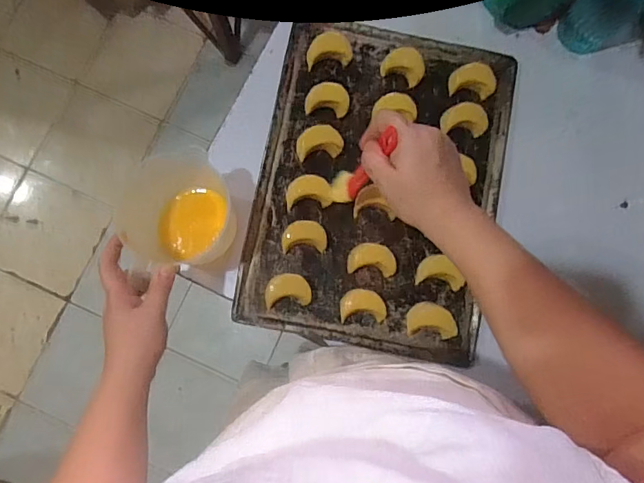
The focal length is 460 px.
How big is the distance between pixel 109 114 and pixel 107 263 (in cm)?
114.5

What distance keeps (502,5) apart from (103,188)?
1253 mm

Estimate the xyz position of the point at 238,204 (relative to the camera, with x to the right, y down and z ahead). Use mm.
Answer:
(-116, -51, 629)

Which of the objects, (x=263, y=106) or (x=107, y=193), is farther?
(x=107, y=193)

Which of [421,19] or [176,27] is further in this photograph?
[176,27]

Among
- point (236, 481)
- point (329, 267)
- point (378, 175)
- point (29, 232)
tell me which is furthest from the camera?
point (29, 232)

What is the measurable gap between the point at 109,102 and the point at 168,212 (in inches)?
40.99

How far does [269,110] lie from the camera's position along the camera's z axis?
65.0 centimetres

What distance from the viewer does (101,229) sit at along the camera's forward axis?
4.687ft

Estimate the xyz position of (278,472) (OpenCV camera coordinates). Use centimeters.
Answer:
(-2.0, 10.8, 21.3)

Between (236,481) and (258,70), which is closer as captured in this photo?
(236,481)

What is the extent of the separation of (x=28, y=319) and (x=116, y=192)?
1.494 ft

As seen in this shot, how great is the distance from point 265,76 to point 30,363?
47.20 inches

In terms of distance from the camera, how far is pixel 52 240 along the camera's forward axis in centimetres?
139.6

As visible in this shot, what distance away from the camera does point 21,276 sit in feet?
4.499

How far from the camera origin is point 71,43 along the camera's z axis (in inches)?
57.07

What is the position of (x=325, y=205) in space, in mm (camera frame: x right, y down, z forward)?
(5, -50, 636)

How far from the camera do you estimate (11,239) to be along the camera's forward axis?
1.402m

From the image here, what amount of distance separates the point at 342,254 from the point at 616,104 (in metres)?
0.477

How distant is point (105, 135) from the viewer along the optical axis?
146.0 centimetres

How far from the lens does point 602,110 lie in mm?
690

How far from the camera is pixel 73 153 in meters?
1.464

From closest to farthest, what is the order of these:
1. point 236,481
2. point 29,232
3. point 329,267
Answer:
point 236,481 → point 329,267 → point 29,232
